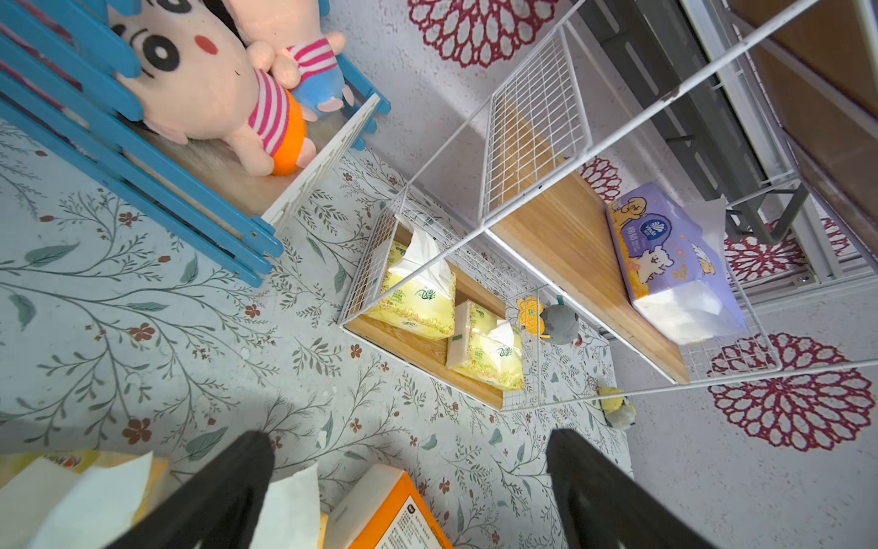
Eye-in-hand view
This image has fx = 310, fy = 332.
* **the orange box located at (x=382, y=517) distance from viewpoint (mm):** 276
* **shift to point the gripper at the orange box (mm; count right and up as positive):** (-31, -221)
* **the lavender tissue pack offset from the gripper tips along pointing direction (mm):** 192
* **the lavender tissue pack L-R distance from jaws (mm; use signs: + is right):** 235
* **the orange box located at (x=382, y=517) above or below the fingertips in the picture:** below
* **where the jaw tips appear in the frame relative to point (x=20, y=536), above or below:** above
